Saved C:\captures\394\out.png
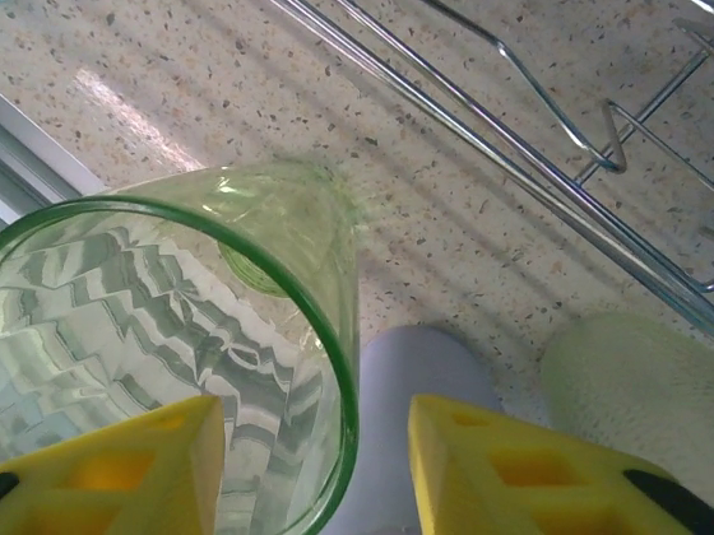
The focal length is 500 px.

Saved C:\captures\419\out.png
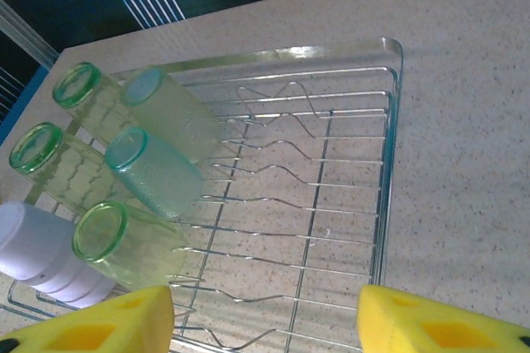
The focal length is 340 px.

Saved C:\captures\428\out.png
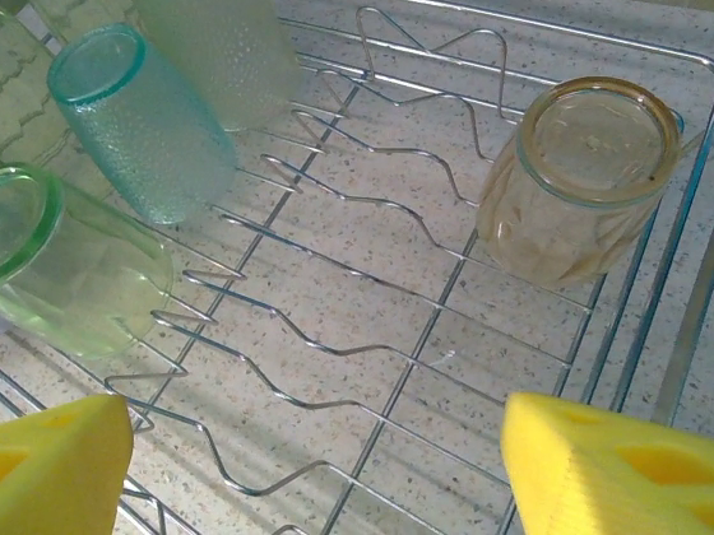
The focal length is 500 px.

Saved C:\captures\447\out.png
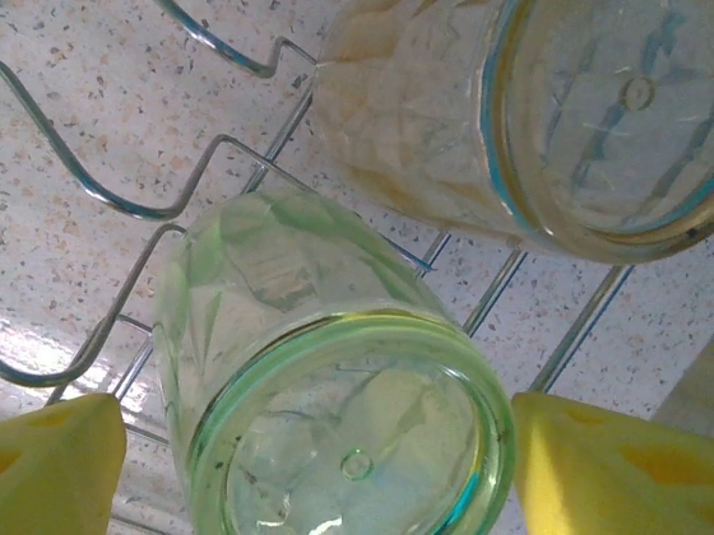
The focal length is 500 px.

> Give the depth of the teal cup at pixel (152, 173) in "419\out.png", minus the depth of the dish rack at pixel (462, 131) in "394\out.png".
6.1 in
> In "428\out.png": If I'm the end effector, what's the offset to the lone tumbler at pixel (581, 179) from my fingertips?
right: 3.9 in, up: 0.4 in, forward: 4.2 in
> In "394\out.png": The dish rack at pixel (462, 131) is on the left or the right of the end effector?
right
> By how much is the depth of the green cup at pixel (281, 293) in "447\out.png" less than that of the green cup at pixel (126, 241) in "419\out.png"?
8.9 in
